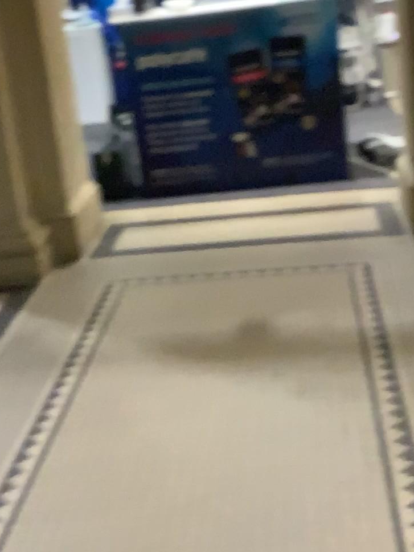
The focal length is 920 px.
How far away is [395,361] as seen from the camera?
127 inches

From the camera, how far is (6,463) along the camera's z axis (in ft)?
9.45

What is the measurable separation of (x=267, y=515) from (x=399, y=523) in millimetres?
337

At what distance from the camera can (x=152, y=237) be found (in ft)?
15.5

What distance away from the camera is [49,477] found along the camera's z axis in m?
2.80

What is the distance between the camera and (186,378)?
10.8 feet

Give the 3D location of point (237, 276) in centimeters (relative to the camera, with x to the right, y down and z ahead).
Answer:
(14, 0, 420)

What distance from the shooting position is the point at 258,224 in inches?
184

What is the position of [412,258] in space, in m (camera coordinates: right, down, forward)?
(0.91, -0.08, 4.17)

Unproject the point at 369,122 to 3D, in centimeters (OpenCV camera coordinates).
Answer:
(81, -76, 455)

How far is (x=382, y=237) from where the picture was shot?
4448 millimetres

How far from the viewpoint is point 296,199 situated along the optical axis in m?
4.77

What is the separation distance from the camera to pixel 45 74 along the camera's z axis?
448 centimetres
